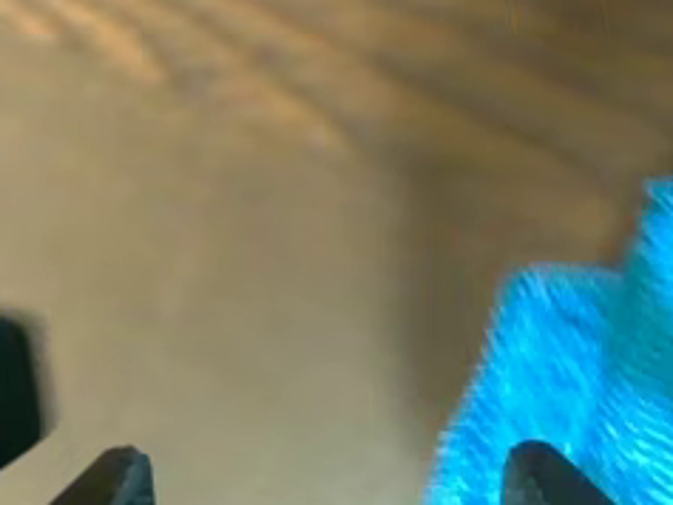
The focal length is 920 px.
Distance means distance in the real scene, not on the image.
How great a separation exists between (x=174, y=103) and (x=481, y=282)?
11.6 cm

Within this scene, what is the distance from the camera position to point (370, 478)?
0.210 metres

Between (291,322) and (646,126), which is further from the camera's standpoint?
(291,322)

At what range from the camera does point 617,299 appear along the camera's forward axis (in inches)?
5.37

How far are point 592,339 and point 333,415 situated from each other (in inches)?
3.60

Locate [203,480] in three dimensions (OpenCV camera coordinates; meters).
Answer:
(-0.034, 0.057, 0.237)

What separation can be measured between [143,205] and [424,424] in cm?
11.2

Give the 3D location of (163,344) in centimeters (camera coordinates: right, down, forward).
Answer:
(-4.8, 2.5, 25.5)

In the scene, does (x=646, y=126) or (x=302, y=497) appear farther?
(x=302, y=497)

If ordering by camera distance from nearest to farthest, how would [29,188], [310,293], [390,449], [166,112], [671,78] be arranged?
[671,78] < [390,449] < [310,293] < [166,112] < [29,188]

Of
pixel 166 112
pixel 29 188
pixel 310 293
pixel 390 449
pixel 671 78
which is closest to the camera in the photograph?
pixel 671 78

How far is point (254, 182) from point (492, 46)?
74 mm

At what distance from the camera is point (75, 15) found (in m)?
0.307

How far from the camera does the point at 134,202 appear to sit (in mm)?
272

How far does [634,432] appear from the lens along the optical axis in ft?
0.434

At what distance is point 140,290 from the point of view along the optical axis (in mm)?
263

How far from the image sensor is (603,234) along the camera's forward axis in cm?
18.8

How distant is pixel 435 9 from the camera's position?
22.1 cm

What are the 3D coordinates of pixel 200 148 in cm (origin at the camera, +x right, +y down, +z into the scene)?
(-3.9, -3.0, 26.0)

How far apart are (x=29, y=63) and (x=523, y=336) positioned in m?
0.232

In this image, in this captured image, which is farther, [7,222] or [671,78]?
[7,222]

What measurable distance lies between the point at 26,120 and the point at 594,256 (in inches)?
8.11

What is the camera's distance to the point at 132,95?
28.2cm
